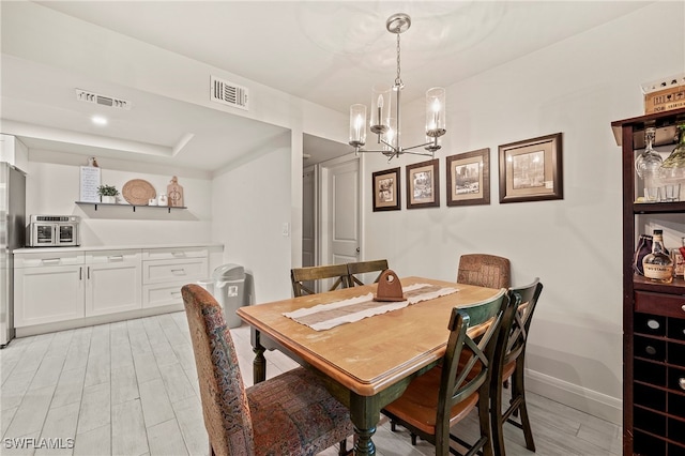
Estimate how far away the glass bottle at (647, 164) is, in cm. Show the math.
Opposite edges: (648, 126), (648, 202)
True size ≈ 38.8 cm
Apparent size = 202 - 126 = 76 px
Focal length ≈ 280 px
Depth = focal length * true size / apparent size = 280 * 38.8 / 76 = 142.9 cm
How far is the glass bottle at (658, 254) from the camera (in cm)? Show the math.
Opposite edges: (658, 229), (658, 281)
True size ≈ 24.6 cm
Apparent size = 281 - 229 = 52 px
Depth = focal length * true size / apparent size = 280 * 24.6 / 52 = 132.5 cm
